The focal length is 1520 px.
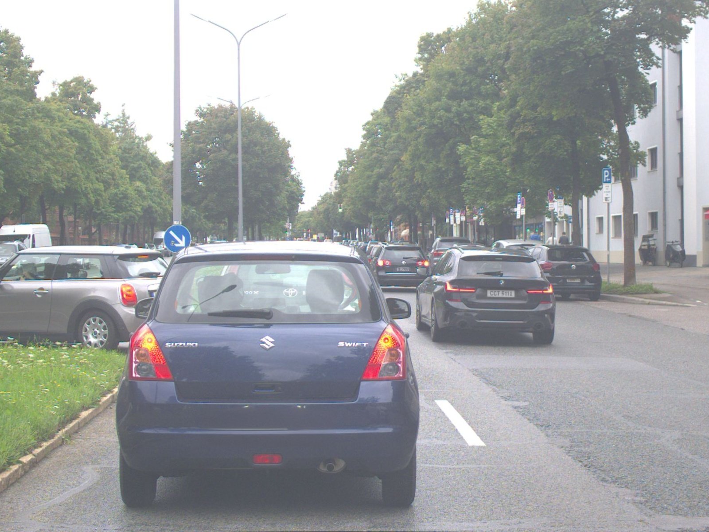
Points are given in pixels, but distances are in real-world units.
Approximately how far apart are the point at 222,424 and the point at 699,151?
5887cm

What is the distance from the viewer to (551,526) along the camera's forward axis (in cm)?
813

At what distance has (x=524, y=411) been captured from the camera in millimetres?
13645

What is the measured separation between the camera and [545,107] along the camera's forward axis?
150ft

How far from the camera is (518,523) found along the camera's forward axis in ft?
27.2

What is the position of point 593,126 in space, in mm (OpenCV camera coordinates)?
(7504, -4345, 47698)

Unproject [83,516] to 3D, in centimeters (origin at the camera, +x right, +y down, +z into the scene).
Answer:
(-150, 138, 842)

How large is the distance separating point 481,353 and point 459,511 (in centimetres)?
1217

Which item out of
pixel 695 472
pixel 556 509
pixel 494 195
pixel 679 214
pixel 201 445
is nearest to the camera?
pixel 201 445

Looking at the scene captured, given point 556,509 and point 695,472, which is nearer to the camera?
point 556,509

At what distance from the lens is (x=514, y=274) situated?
21548mm

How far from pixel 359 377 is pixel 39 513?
6.51 ft

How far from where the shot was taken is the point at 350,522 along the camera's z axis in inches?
324

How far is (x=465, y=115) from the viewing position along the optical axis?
64.1 metres

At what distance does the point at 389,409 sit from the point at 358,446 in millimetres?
263

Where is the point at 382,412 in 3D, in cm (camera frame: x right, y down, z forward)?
(15, 77, 803)

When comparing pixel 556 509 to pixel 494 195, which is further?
pixel 494 195

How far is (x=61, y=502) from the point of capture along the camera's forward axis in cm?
885

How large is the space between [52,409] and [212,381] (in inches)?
131

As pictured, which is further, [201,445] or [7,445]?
[7,445]

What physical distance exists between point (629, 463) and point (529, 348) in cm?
1112

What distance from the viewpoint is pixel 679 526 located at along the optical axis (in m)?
8.18

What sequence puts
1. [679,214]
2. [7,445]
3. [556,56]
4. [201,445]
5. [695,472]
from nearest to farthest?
1. [201,445]
2. [7,445]
3. [695,472]
4. [556,56]
5. [679,214]
